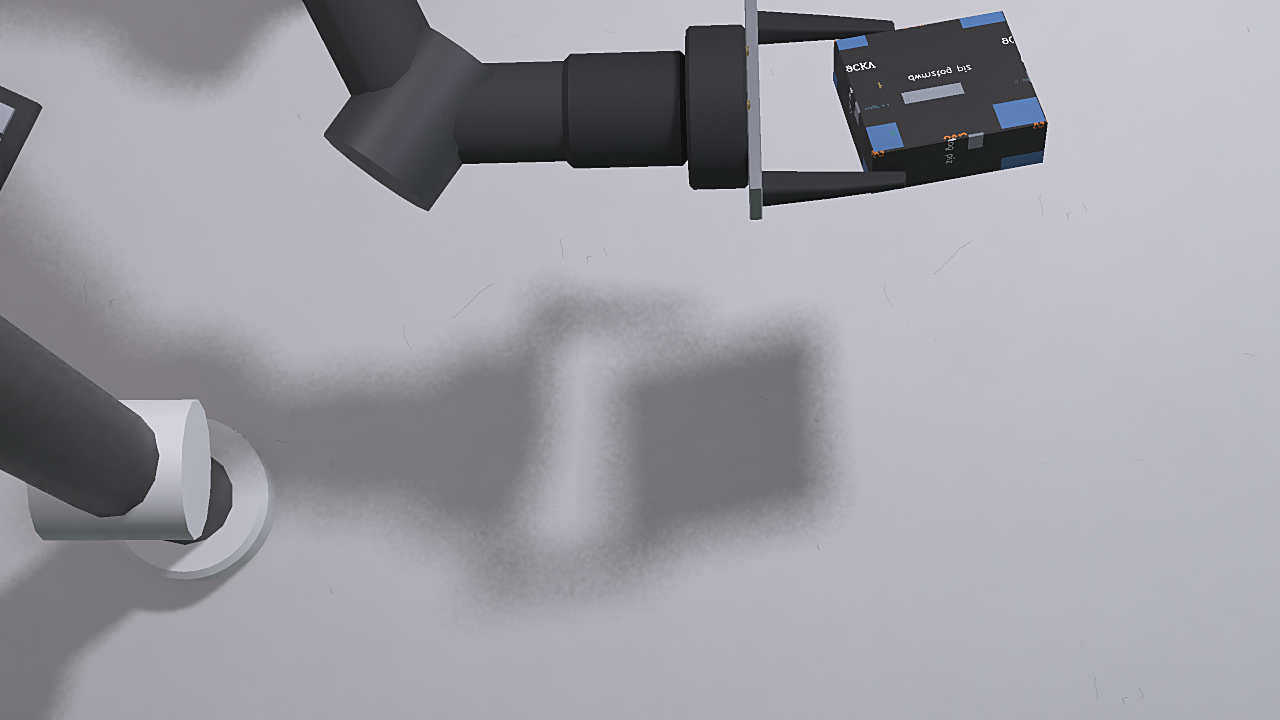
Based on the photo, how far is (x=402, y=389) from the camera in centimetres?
139.9

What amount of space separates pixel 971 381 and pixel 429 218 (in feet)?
1.075

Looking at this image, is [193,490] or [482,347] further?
[482,347]

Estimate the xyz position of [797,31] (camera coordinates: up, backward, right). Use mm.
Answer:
(157, -1162, 75)

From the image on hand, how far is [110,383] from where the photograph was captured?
55.31 inches

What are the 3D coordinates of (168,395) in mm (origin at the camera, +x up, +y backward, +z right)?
(-21, -1403, -273)

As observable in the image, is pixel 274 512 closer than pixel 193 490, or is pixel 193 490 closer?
pixel 193 490

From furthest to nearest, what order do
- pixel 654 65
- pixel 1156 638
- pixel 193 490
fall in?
pixel 1156 638, pixel 193 490, pixel 654 65

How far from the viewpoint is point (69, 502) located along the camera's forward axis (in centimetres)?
113.4

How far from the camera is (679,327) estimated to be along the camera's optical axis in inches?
55.11

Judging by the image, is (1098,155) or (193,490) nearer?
(193,490)

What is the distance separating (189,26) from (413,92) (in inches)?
14.35

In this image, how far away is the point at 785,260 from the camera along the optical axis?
1.404 metres

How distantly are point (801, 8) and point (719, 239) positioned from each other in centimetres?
14.6

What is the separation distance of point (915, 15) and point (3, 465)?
64.0 cm

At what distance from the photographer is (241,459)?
4.465 ft

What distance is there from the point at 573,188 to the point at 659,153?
292 millimetres

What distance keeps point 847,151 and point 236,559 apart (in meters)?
0.421

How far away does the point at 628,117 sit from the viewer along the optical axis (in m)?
1.115

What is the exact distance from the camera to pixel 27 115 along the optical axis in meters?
1.415

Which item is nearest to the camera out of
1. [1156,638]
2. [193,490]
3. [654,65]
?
[654,65]

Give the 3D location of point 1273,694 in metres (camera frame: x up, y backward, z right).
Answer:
(-0.187, -1.360, 0.355)

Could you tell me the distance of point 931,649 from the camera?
4.491ft
